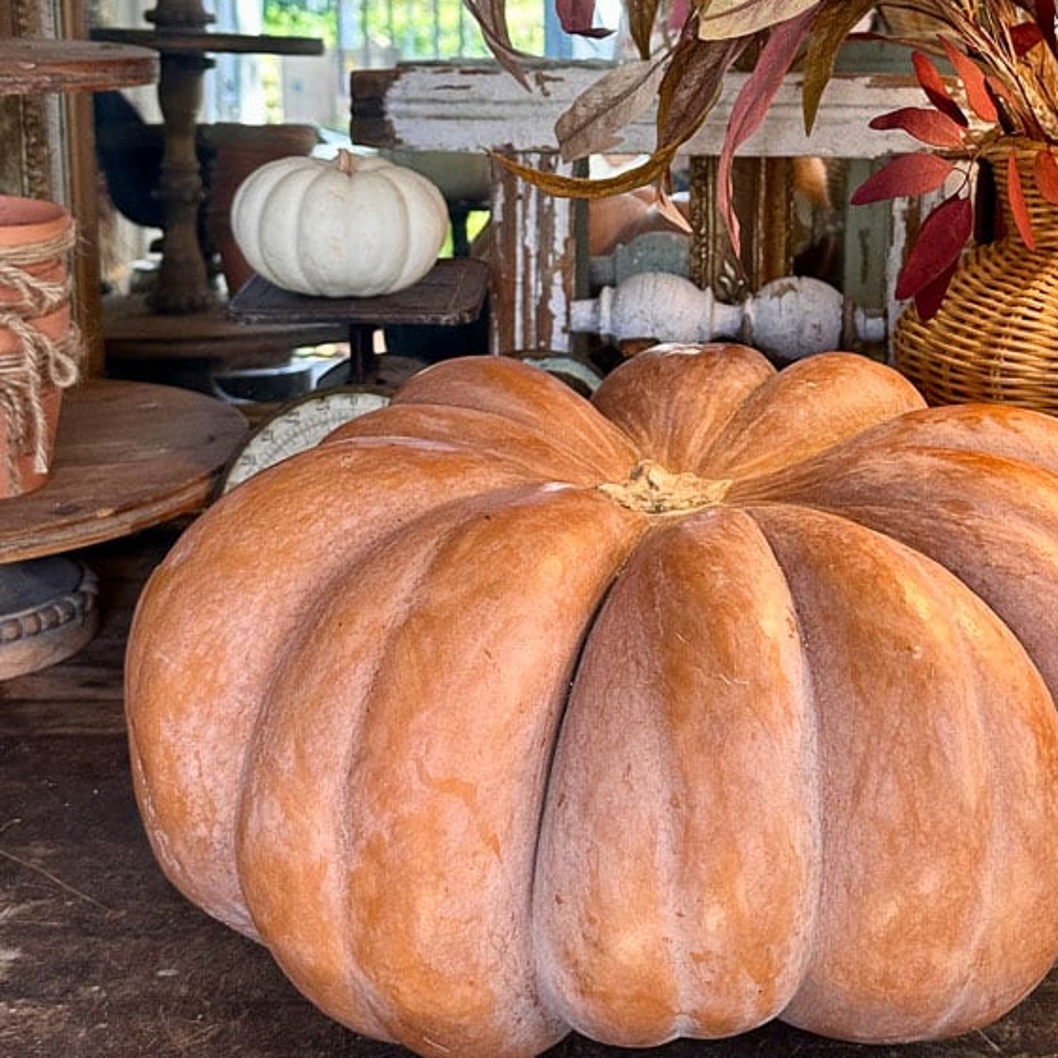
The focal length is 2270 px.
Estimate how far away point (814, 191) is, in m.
1.366
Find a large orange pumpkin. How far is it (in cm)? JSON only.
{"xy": [674, 706], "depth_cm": 84.7}
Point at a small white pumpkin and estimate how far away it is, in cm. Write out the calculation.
Position in the image: (339, 224)
Endpoints: (232, 221), (447, 228)
Size in pixels = √((447 − 232)² + (228 − 221)²) = 215 px
True size ≈ 12.0 cm
Depth = focal length × true size / size in pixels = 2270 × 12.0 / 215 = 126.7 cm
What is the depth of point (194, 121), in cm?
136.5
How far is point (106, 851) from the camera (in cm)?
102.0
